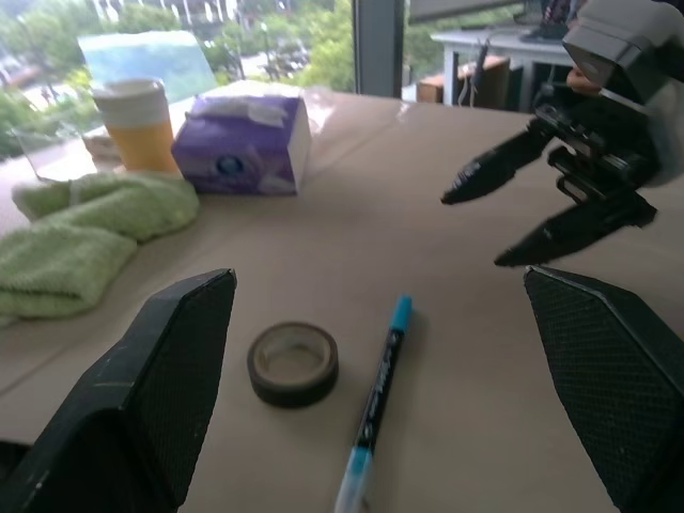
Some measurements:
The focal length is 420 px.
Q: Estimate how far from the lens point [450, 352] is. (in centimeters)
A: 25.3 centimeters
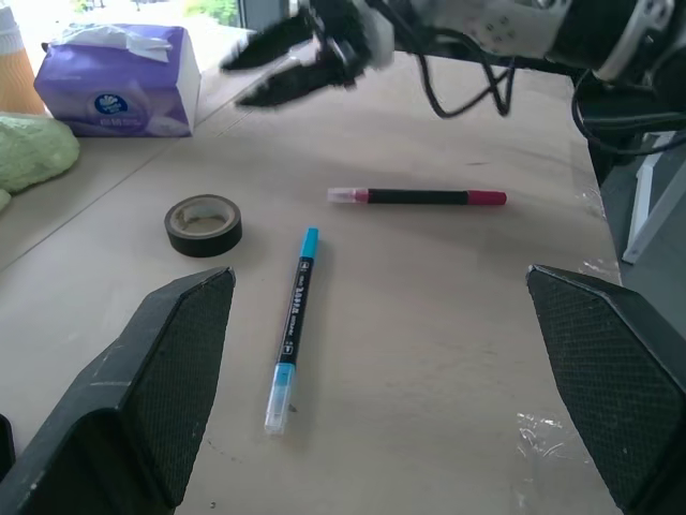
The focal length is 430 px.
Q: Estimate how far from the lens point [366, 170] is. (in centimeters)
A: 37.3 centimeters
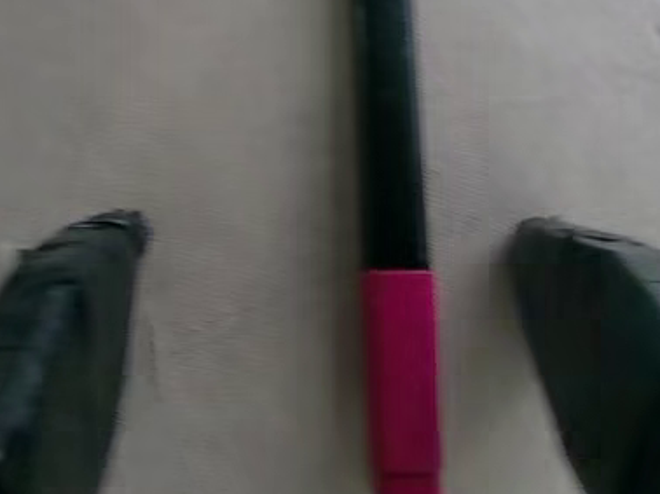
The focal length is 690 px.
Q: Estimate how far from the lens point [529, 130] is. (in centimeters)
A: 10.9 centimeters
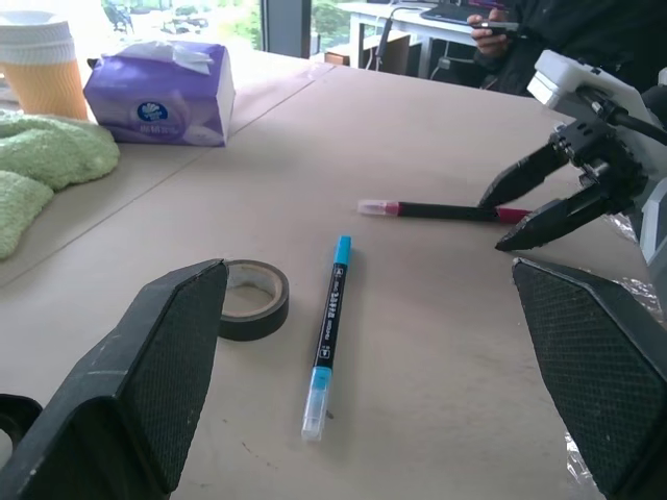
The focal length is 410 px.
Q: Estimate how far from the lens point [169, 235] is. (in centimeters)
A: 28.8 centimeters
